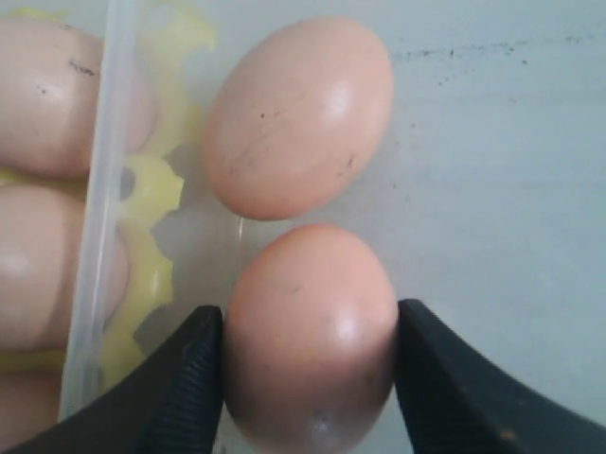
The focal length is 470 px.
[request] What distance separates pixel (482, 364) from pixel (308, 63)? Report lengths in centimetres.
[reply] 7.3
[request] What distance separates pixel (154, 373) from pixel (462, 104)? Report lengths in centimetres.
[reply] 10.6
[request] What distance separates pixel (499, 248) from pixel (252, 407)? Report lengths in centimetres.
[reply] 7.8
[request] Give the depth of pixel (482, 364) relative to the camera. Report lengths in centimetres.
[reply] 8.5
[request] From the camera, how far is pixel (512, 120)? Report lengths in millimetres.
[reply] 130
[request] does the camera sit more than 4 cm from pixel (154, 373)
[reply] Yes.
